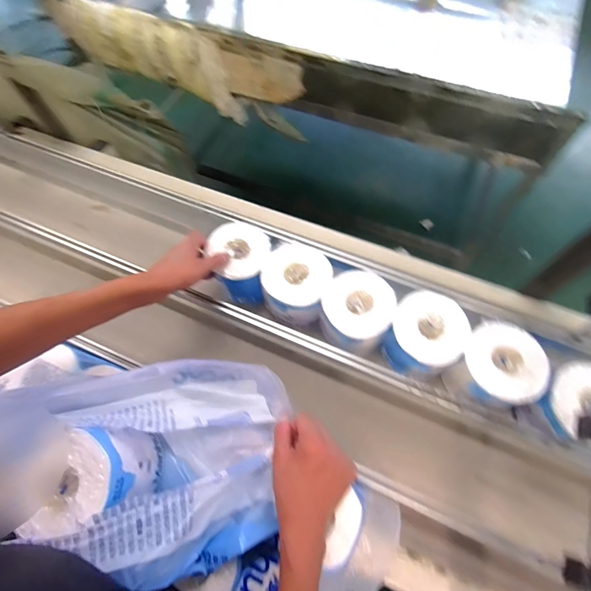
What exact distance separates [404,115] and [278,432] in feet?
3.533

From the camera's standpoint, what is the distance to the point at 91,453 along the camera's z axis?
1.163 feet

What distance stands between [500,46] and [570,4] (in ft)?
1.777

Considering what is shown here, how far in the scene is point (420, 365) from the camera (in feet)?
1.764

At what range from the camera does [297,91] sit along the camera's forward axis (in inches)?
46.67

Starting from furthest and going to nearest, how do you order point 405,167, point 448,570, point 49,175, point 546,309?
1. point 405,167
2. point 49,175
3. point 546,309
4. point 448,570

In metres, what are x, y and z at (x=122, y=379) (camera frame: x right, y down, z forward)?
(-0.221, 0.107, 0.441)

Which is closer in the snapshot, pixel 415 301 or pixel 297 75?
pixel 415 301

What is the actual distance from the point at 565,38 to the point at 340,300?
1.699 m

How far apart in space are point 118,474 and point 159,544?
81mm

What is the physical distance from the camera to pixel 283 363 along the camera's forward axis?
651 millimetres

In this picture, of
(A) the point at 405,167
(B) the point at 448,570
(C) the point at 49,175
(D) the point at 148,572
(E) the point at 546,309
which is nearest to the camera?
(D) the point at 148,572

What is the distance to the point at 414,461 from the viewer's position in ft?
1.762

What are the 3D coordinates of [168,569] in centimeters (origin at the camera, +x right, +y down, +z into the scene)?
(-13.0, 28.0, 35.3)

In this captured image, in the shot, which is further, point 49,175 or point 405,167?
point 405,167

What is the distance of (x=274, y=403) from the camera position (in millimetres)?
466

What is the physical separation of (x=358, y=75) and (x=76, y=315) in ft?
3.494

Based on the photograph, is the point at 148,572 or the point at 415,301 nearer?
the point at 148,572

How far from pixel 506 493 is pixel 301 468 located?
353 millimetres

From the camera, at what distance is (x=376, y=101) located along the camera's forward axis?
1117mm

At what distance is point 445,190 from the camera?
2.162 m

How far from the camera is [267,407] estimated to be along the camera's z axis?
455 mm

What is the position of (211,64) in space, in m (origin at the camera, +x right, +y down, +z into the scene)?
(-0.292, -0.801, 1.199)
